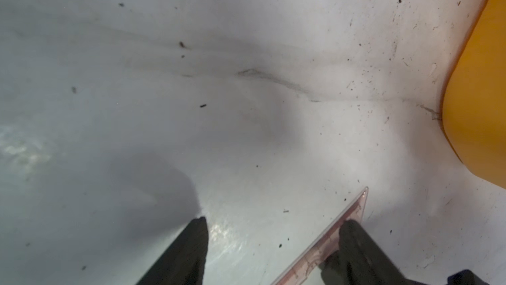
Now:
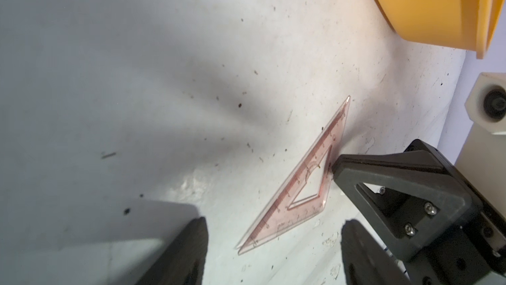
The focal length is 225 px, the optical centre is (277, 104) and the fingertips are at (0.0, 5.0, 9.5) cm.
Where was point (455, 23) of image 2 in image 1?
out of view
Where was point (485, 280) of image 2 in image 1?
out of view
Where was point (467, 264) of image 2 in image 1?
out of view
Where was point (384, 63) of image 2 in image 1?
[451, 185]
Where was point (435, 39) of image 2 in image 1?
[503, 185]
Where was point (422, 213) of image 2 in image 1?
out of view
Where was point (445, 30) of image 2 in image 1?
out of view
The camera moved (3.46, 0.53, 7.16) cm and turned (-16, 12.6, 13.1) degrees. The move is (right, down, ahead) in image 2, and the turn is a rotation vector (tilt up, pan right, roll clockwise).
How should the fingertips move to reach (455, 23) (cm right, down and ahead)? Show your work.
Same point in image 1: out of view, so can't triangulate
Depth ≈ 14.0 cm
Right of the camera ≈ 11.1 cm
Down from the camera ≈ -4.7 cm
From the fingertips = (right, down, depth) - fingertips = (11.1, -4.7, 14.0) - (0.0, 5.0, 9.5) = (11.1, -9.7, 4.5) cm
Would the fingertips close on that exact spot? no
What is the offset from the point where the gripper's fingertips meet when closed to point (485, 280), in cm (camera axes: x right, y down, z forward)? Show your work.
Same point in image 1: out of view, so can't triangulate
Depth ≈ 13.8 cm
Right of the camera ≈ 12.8 cm
Down from the camera ≈ 10.1 cm
From the fingertips = (right, down, depth) - fingertips = (12.8, 10.1, 13.8) - (0.0, 5.0, 9.5) = (12.8, 5.1, 4.3) cm
Would the fingertips close on that exact spot? no
